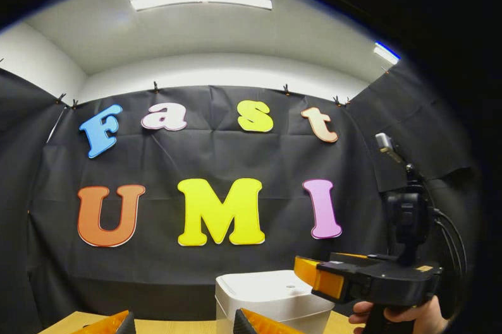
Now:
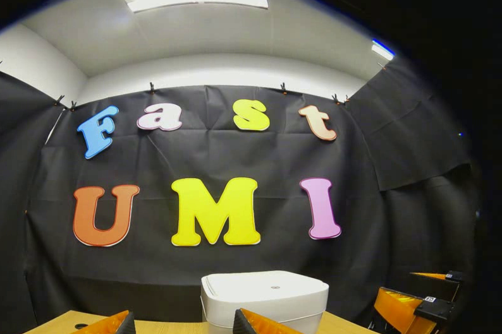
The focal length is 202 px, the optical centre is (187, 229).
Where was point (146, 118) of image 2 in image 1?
[150, 117]
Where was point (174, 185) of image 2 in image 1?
[180, 185]
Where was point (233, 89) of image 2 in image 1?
[237, 90]
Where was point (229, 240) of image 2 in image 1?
[235, 240]
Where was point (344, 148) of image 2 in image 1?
[345, 149]
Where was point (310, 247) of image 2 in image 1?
[312, 246]
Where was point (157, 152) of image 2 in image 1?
[162, 152]
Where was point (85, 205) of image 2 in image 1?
[89, 205]
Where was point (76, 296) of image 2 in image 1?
[82, 297]
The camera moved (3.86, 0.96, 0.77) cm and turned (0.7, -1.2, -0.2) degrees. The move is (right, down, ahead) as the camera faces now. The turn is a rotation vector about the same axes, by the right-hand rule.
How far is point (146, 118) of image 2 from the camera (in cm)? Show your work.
Match in image 1: (150, 117)
Lens distortion: too large to triangulate
Depth ~ 80.0 cm
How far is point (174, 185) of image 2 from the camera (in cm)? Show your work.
Match in image 1: (180, 185)
Lens distortion: too large to triangulate
Depth ~ 76.1 cm
